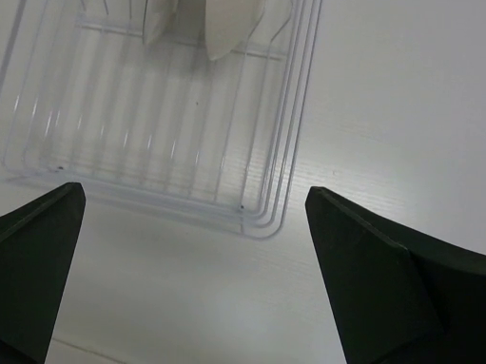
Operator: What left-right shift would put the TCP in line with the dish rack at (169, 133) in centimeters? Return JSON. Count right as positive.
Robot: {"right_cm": -3.1}
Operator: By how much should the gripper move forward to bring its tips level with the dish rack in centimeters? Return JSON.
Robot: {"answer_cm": 23.2}
